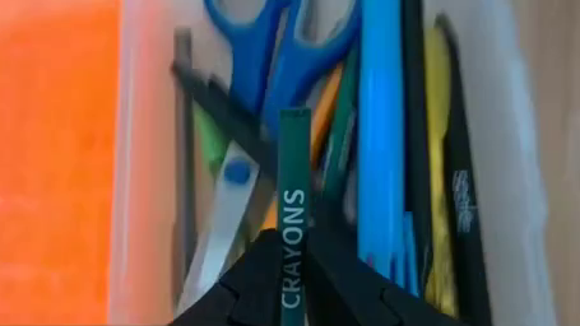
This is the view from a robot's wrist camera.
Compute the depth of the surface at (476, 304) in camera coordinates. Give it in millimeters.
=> 138 millimeters
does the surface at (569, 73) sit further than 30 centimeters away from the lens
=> No
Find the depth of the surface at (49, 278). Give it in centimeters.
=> 18.6 centimeters
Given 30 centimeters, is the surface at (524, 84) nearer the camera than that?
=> Yes
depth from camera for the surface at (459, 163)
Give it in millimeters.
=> 150 millimeters
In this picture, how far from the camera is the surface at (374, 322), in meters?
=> 0.061 meters
